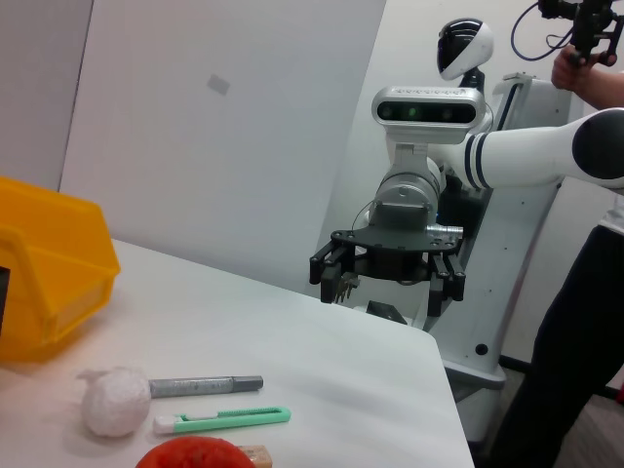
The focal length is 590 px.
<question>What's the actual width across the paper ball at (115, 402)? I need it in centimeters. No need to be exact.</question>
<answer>5</answer>
